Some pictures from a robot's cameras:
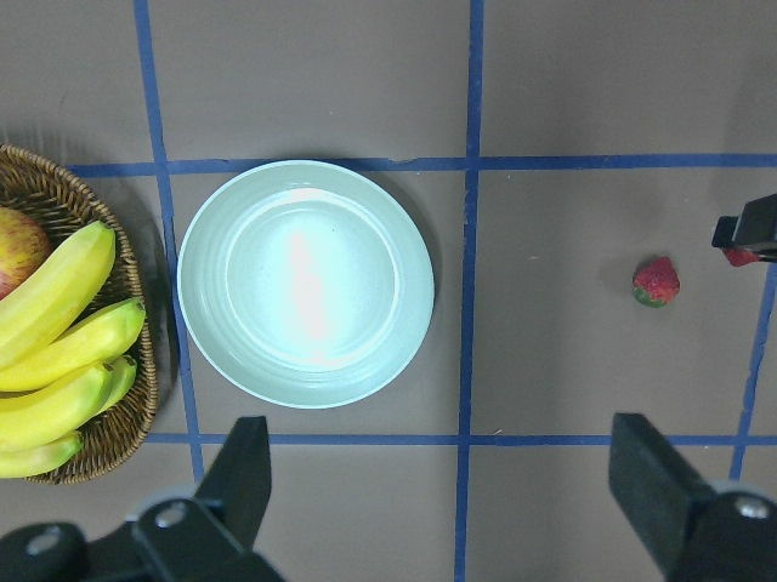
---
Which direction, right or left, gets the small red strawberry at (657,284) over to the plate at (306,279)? left
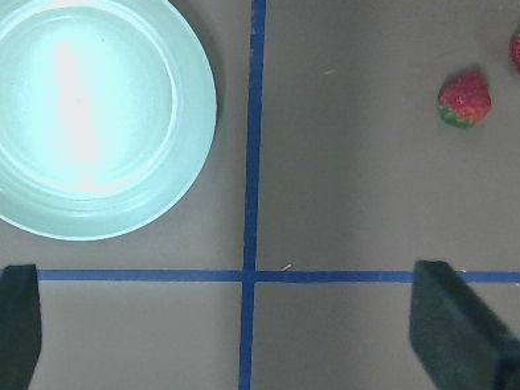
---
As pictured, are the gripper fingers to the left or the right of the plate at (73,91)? right
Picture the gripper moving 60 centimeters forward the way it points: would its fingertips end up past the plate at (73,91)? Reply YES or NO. YES
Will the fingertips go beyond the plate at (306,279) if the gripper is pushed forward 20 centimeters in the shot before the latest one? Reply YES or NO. NO
